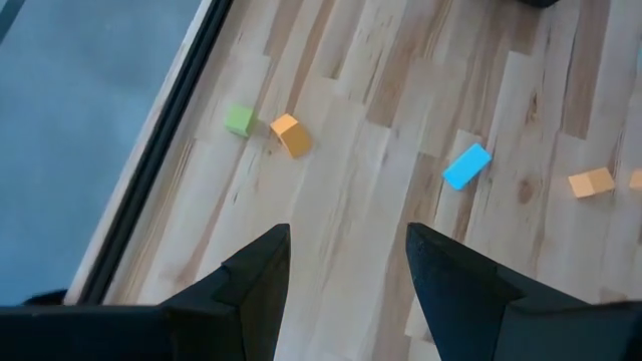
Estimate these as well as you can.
the orange located at (289,134) real-world length - 0.06 m.
true width of the orange located at (289,134) - 0.04 m.
